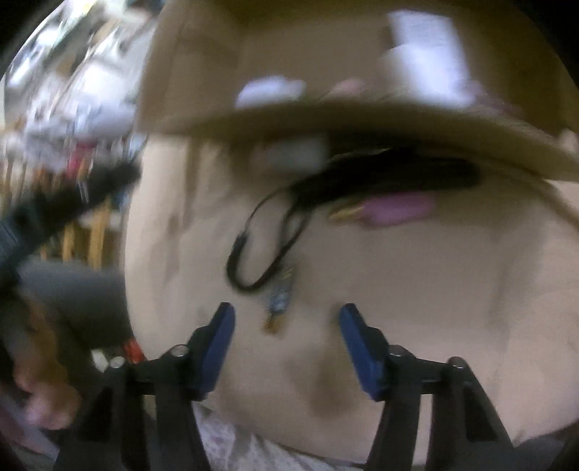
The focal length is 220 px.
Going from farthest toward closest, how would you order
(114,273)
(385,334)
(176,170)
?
(114,273), (176,170), (385,334)

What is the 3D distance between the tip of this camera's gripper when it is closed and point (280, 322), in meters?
0.019

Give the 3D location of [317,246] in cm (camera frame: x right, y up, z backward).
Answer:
(1.9, 0.3, -13.9)

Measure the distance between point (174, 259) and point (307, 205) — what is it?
13.3 cm

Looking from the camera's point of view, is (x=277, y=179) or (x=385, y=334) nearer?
(x=385, y=334)

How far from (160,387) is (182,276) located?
141 millimetres

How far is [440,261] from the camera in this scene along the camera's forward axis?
10.9 centimetres

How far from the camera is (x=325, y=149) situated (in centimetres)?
13.0

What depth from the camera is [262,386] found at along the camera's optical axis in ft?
0.477

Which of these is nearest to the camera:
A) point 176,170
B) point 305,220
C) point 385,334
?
point 385,334

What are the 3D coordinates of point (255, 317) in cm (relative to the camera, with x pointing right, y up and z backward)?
(-2.3, -4.7, -15.1)

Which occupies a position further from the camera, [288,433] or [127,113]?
[127,113]

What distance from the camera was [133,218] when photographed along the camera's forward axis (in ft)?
0.771

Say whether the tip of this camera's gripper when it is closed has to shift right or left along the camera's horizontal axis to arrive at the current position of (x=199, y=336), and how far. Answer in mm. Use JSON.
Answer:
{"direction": "left", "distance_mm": 39}

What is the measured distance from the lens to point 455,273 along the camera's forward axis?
104 millimetres

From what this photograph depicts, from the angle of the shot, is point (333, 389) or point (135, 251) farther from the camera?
point (135, 251)

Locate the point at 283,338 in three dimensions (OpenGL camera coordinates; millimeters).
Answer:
(-3, -59, -142)

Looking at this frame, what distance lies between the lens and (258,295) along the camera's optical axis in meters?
0.151

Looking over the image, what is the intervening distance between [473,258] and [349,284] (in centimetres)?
8.2

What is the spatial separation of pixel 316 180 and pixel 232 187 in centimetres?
6.9

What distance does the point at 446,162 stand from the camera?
0.339 feet

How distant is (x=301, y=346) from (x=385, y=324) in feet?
0.183

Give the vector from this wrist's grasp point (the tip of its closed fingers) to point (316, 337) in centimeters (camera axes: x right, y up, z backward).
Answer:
(1.7, -1.8, -0.5)

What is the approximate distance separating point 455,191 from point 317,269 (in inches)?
4.11

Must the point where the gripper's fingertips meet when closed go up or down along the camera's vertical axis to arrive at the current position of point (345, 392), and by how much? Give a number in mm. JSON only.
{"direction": "down", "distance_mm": 57}

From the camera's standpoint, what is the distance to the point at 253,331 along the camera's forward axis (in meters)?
0.151

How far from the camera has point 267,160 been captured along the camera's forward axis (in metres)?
0.139
